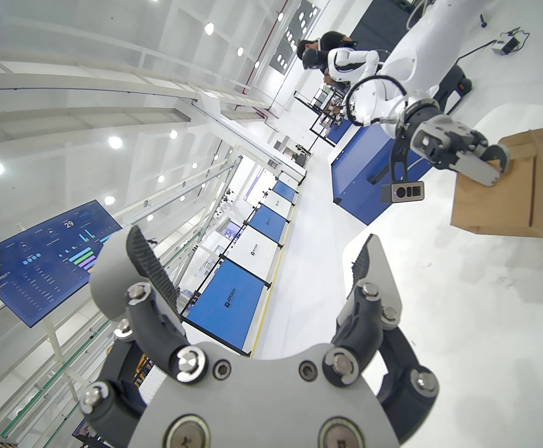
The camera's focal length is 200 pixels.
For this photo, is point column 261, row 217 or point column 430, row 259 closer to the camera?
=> Point column 430, row 259.
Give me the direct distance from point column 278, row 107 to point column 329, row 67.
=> Approximately 6.68 m.
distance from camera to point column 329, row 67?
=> Approximately 1.89 m.
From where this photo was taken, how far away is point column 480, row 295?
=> Approximately 0.29 m.
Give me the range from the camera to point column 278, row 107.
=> Approximately 7.77 m.
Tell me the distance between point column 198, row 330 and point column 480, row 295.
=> Approximately 3.00 m.
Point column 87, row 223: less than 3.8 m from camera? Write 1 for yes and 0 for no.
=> 1
